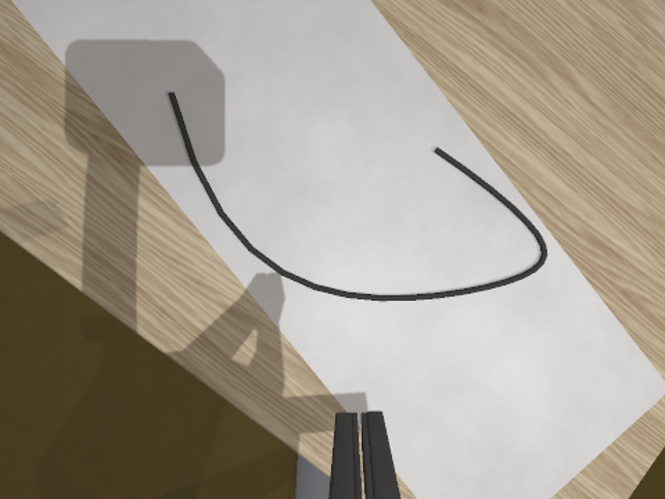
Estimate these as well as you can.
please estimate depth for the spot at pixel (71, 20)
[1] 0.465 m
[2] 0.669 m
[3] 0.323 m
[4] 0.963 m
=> 3
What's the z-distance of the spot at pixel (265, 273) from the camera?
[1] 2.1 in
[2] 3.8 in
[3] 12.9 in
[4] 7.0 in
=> 3
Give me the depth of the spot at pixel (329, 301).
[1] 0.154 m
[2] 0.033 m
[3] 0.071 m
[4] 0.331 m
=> 4
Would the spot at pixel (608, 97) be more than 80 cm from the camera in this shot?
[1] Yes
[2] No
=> 2
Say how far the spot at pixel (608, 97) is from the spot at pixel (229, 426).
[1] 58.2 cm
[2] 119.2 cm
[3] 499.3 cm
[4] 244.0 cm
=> 2
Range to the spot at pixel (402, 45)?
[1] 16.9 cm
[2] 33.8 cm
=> 2
